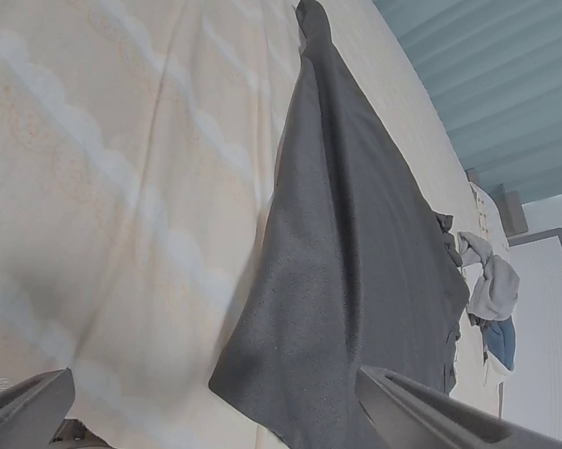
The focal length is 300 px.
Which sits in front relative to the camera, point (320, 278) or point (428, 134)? Point (320, 278).
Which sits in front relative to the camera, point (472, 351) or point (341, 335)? Point (341, 335).
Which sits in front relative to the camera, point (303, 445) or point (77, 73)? Point (77, 73).
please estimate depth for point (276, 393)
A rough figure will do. 15 cm.
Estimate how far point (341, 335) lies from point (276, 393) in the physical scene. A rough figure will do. 8 cm.
